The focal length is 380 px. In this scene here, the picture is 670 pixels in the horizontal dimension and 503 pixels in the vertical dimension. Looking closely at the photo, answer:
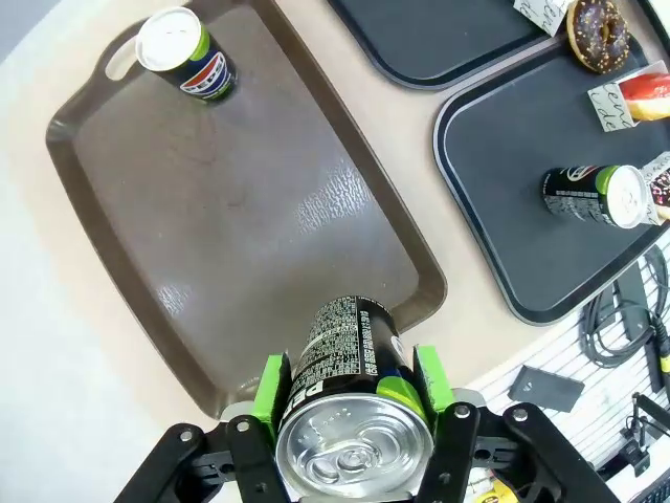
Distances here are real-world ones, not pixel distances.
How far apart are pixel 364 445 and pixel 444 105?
0.32 meters

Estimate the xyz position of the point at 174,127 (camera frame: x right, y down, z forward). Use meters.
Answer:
(-0.161, -0.130, 0.342)

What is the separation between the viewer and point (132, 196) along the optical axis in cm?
35.4

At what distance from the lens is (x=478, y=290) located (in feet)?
1.23

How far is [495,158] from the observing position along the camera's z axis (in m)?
0.35

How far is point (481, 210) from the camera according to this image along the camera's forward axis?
0.36m

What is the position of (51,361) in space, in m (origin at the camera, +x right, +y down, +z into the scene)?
(-0.382, 0.140, 0.397)

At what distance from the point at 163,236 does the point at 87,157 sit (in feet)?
0.43

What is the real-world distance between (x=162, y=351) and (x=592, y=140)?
52.3cm

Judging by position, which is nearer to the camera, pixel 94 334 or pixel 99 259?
pixel 99 259

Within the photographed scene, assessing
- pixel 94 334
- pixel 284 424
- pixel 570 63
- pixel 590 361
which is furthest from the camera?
pixel 590 361

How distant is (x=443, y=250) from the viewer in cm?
36.6

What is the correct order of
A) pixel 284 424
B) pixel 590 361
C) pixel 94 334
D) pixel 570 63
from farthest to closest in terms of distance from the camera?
1. pixel 590 361
2. pixel 94 334
3. pixel 570 63
4. pixel 284 424

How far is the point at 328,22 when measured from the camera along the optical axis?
1.069 ft

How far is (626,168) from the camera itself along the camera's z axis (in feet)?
0.78

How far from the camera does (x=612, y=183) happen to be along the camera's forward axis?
0.24 metres

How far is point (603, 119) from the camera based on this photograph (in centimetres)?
33.1

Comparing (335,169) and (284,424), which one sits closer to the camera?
(284,424)

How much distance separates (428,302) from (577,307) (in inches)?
7.46

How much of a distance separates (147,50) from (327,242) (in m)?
0.23

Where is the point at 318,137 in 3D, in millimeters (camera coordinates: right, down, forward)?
(-15, -112, 345)

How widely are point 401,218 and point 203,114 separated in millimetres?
218
